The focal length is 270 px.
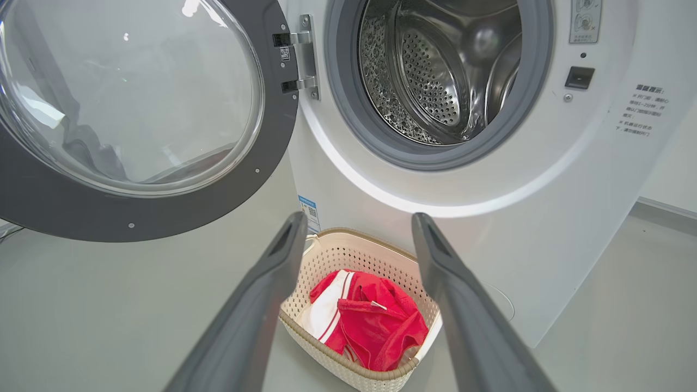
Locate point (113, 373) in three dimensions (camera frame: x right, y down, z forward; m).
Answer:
(-0.422, 0.320, 0.459)

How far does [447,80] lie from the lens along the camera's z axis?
2.230 ft

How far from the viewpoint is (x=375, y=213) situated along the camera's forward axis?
1.703 feet

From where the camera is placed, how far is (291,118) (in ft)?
1.536

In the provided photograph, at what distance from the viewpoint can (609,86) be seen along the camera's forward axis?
0.242 m

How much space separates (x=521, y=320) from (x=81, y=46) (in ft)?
2.252

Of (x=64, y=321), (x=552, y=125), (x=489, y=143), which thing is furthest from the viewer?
(x=64, y=321)

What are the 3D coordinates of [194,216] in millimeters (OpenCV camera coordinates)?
(-236, 33, 413)

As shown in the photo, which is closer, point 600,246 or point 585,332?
point 600,246

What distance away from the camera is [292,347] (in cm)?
49.5

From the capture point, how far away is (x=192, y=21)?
1.028ft

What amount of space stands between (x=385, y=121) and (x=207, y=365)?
20.32 inches

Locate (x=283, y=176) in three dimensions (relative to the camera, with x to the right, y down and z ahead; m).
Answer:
(-0.245, -0.073, 1.034)

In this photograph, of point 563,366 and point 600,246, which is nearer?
point 600,246

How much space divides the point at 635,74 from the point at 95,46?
20.69 inches

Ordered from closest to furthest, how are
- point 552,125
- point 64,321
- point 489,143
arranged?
point 552,125 < point 489,143 < point 64,321

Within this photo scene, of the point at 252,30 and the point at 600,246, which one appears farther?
the point at 252,30

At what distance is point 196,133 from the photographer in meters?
0.373

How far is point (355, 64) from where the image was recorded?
47.8 cm

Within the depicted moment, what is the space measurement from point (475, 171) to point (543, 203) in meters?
0.092

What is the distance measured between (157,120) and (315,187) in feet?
1.087

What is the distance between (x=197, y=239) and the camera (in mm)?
760

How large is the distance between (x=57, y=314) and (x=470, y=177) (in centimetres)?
89.4
